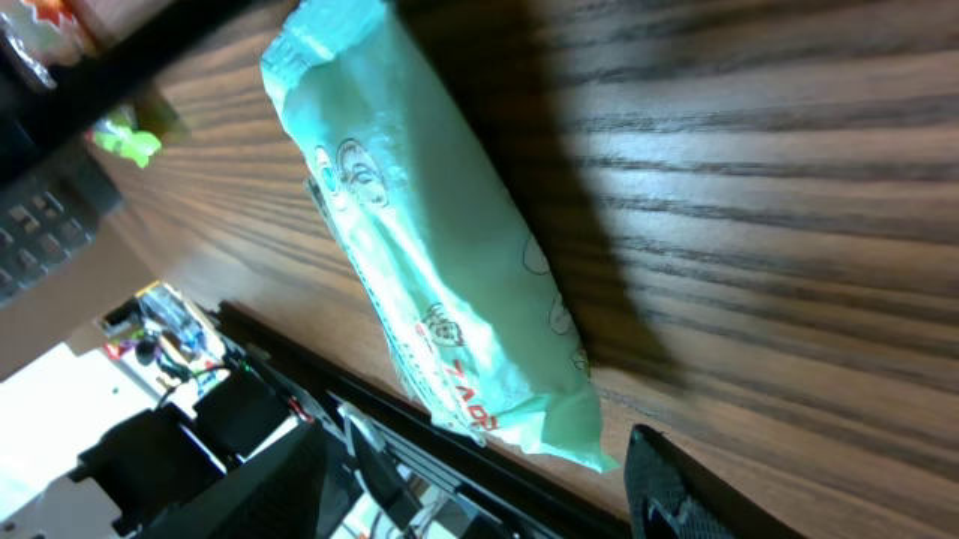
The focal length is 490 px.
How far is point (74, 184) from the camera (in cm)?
44.9
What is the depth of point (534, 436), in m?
0.117
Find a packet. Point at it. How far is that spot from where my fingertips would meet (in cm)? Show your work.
Where the fingertips would meet: at (473, 446), depth ~ 9.5 cm
Packet: at (435, 285), depth ~ 10.1 cm
Forward = object depth - fingertip depth = 10.1 - 9.5 = 0.6 cm
Right of the fingertips ~ -0.8 cm
Down from the fingertips ~ -3.1 cm
Straight-line distance = sqrt(forward**2 + right**2 + down**2) = sqrt(0.6**2 + (-0.8)**2 + (-3.1)**2) = 3.3 cm
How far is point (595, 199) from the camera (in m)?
0.098
